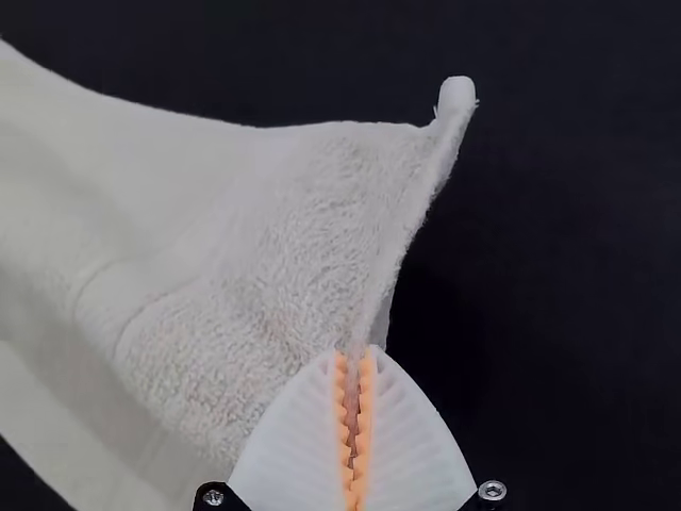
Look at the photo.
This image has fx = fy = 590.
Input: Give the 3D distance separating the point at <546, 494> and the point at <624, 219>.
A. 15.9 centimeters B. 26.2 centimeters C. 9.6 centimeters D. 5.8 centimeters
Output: C
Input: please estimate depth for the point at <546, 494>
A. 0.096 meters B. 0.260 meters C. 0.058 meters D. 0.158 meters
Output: D
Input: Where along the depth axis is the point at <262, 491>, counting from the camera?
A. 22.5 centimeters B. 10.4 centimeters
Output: B
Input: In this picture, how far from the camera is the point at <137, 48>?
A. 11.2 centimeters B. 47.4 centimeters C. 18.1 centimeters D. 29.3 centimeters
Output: D
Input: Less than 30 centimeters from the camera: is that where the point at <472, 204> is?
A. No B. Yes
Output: B
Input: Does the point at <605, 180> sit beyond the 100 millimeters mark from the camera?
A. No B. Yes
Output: B
